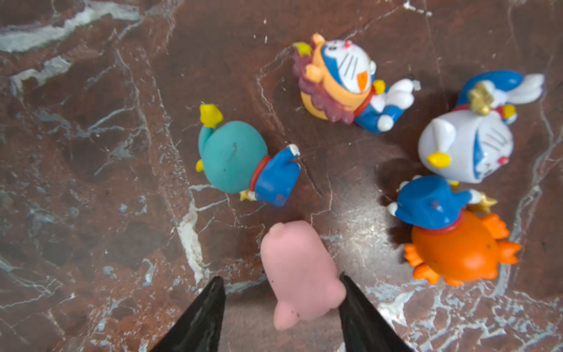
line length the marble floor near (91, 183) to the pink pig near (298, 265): 121 millimeters
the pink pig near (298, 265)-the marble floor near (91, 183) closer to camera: The pink pig
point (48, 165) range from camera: 111 millimeters
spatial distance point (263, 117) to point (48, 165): 124 millimeters
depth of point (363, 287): 109 millimeters
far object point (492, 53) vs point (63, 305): Point (63, 305)
